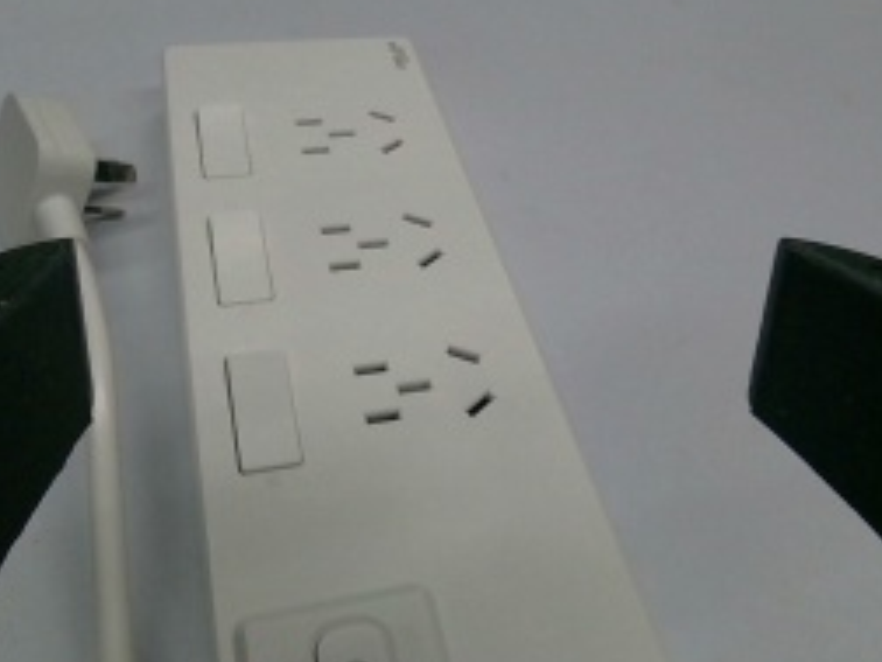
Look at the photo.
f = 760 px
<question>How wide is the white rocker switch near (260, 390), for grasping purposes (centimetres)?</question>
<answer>1.3</answer>
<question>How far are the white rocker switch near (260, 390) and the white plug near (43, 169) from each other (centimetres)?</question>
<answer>8.5</answer>
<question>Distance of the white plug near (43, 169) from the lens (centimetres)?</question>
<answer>19.9</answer>
